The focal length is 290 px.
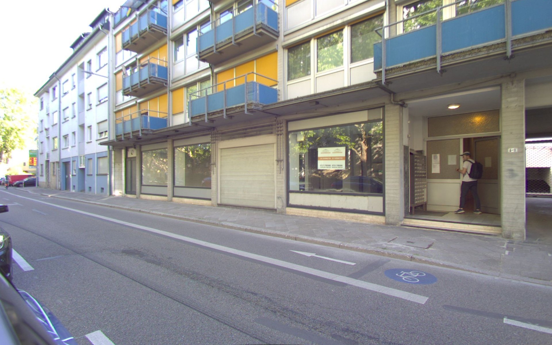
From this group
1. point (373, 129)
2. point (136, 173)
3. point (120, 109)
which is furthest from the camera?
point (120, 109)

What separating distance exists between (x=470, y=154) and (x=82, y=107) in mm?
31192

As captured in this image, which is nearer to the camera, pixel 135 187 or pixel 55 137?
pixel 135 187

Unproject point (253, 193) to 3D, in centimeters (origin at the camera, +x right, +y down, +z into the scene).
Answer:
(-72, 87, 1158)

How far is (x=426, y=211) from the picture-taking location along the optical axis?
29.8ft

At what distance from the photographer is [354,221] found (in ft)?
28.4

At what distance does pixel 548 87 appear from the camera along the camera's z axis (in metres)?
6.23

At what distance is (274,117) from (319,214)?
389 centimetres

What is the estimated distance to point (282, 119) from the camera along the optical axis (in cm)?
1040

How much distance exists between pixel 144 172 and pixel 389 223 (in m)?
15.7

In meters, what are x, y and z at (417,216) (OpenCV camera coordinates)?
(4.04, 1.22, 7.93)

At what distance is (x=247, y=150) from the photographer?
11.9m

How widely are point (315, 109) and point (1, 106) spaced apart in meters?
102

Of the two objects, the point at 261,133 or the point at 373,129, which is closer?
the point at 373,129

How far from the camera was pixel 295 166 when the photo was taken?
10760 millimetres

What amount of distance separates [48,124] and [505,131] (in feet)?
150

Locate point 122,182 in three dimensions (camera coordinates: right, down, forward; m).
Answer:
(-11.15, 0.77, 21.51)

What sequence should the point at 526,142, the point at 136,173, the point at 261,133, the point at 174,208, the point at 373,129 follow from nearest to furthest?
1. the point at 526,142
2. the point at 373,129
3. the point at 261,133
4. the point at 174,208
5. the point at 136,173

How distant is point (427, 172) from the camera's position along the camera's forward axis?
9.43m

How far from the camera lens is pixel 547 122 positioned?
9530 millimetres

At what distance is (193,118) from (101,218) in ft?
16.9

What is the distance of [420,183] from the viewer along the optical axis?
952 cm

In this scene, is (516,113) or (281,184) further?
(281,184)
